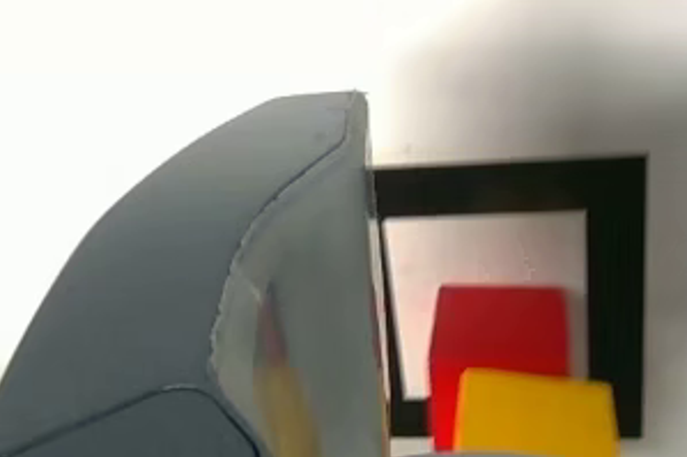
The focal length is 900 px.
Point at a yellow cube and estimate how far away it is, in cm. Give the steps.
Location: (529, 414)
Edge pixels: (457, 408), (617, 427)
Apparent size = √((617 − 457)² + (427 − 408)²) = 161 px
Real size ≈ 4.2 cm
Distance = focal length × real size / apparent size = 900 × 4.2 / 161 = 23.5 cm
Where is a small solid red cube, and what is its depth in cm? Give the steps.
Location: (488, 327)
Edge pixels: (430, 367), (566, 367)
Apparent size = 566 − 430 = 136 px
Real size ≈ 3.8 cm
Distance = focal length × real size / apparent size = 900 × 3.8 / 136 = 25.1 cm
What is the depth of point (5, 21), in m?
0.27
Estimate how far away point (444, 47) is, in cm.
25.4
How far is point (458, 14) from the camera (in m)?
0.25
